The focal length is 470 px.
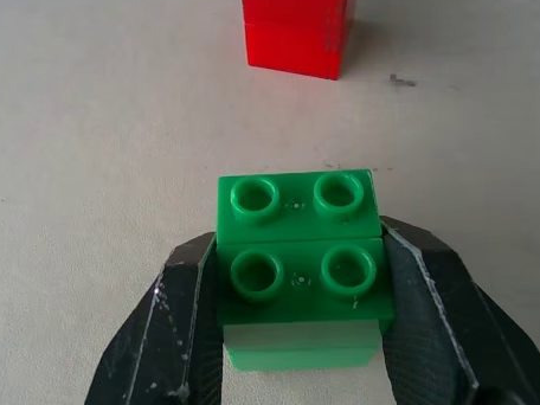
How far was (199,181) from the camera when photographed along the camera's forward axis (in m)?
0.130

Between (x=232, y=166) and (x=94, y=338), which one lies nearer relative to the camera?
(x=94, y=338)

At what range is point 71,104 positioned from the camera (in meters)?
0.145

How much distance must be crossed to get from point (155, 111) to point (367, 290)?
0.090 m

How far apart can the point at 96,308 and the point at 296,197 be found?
2.39 inches

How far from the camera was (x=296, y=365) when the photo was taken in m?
0.096

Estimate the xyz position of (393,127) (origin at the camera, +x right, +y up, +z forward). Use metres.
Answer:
(0.036, 0.022, 0.137)

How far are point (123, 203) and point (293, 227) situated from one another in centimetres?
6.0

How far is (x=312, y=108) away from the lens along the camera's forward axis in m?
0.142

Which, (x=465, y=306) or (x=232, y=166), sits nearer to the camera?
(x=465, y=306)

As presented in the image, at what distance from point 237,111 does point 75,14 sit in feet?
0.238

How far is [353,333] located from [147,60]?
0.110 meters

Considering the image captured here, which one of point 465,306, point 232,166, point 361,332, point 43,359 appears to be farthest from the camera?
point 232,166

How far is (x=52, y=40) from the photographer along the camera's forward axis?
0.515 feet

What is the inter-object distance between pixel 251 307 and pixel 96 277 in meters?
0.054

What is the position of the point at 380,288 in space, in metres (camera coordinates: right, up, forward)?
(0.020, -0.015, 0.085)

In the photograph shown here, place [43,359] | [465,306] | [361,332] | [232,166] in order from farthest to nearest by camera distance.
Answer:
[232,166]
[43,359]
[361,332]
[465,306]

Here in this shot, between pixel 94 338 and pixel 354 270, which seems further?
pixel 94 338

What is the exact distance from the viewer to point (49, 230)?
12.6cm

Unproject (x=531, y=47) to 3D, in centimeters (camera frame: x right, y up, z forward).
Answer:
(8.1, 4.8, 14.9)

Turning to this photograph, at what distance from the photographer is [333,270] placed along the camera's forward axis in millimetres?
86

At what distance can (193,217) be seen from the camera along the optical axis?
0.405 feet

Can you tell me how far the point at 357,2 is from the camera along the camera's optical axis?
160 millimetres
